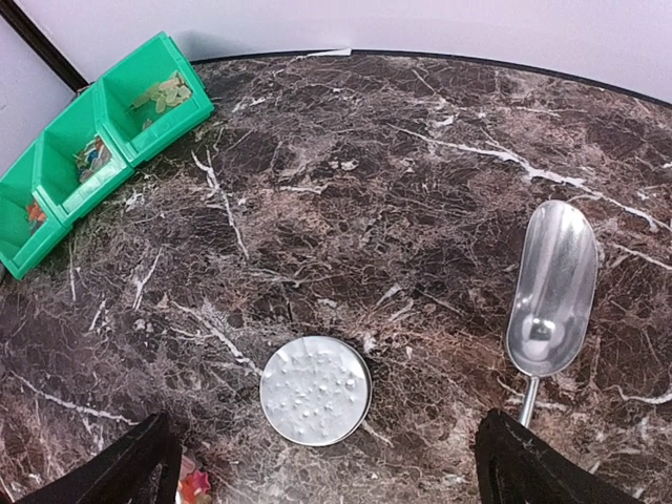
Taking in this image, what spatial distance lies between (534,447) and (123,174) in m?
0.445

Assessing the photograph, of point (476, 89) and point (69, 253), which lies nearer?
point (476, 89)

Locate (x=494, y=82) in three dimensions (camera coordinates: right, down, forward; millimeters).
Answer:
(182, -184, 330)

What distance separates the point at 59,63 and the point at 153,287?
0.641m

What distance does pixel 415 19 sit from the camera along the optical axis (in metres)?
0.353

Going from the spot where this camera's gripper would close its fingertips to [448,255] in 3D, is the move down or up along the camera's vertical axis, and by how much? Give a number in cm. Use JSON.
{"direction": "up", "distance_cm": 5.0}

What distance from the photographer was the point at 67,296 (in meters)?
0.363

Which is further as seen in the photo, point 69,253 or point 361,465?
point 69,253

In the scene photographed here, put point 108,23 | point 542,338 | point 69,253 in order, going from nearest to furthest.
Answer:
point 542,338 → point 69,253 → point 108,23

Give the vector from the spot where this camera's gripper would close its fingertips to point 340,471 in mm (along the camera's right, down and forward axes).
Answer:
(10, 108, 136)

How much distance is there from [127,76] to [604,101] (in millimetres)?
615

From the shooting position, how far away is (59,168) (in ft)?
1.319

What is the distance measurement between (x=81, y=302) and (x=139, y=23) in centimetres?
44.2

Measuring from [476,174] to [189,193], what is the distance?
0.290 meters

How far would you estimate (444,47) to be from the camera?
380 mm

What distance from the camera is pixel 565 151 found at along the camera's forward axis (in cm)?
28.1

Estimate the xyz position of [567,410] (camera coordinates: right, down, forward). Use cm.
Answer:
(17.6, 11.4, 20.4)

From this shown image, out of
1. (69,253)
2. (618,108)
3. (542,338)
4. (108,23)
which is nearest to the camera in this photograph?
(542,338)

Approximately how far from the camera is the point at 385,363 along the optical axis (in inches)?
9.99

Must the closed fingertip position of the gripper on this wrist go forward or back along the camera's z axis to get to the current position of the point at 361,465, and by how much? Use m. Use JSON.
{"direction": "forward", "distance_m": 0.134}

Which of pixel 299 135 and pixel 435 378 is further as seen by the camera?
pixel 299 135

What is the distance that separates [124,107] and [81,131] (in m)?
0.081

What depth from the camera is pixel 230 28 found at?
436 mm

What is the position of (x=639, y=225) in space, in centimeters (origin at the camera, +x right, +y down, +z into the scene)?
(28.0, -2.5, 23.5)

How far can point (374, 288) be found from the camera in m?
0.279

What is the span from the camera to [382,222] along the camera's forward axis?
0.982ft

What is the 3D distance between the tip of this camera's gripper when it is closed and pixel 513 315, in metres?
0.160
